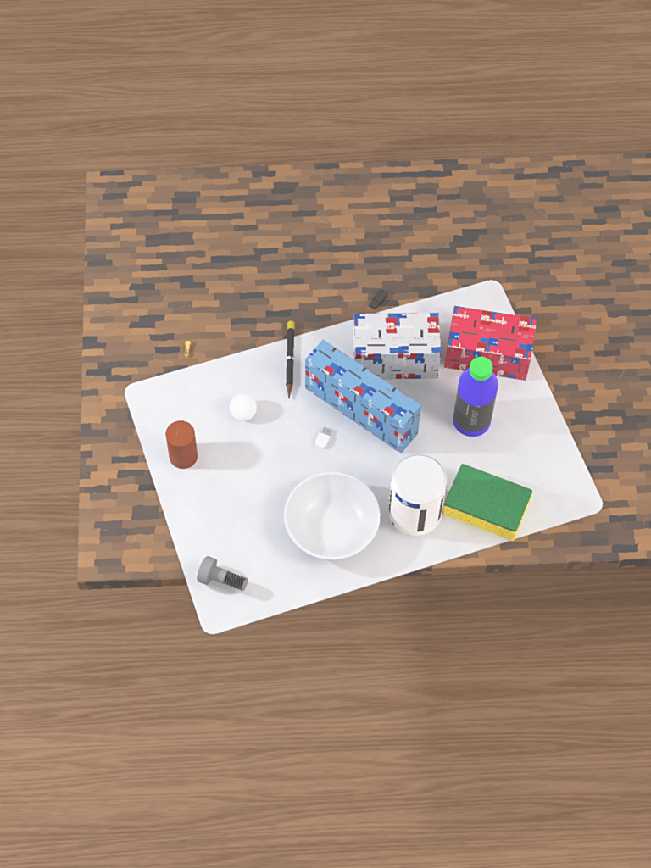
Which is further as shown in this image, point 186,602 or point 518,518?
point 186,602

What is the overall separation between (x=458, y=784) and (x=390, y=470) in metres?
0.705

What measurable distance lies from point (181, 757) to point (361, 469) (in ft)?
2.410

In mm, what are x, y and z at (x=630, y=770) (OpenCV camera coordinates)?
(513, 565, 2832)

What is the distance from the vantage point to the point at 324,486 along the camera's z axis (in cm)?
234.4

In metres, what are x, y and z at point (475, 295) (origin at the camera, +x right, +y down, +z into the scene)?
(0.225, -0.207, 2.517)

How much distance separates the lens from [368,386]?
7.688ft

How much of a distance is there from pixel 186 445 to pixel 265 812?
0.781 meters

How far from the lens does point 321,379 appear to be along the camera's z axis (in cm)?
237.9

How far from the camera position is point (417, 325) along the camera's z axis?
7.897ft

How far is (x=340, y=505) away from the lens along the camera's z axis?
234.7 cm

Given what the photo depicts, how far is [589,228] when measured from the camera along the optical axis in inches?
101.53

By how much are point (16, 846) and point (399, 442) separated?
3.236 feet

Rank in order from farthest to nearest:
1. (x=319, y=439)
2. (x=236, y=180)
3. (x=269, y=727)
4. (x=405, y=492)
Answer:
(x=269, y=727)
(x=236, y=180)
(x=319, y=439)
(x=405, y=492)

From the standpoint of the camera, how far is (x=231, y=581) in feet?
7.444

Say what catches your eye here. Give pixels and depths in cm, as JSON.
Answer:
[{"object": "box", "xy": [362, 396], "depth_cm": 233.5}, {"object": "can", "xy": [417, 494], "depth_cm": 223.8}]

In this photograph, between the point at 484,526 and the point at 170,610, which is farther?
the point at 170,610

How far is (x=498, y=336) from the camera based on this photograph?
2.411 metres
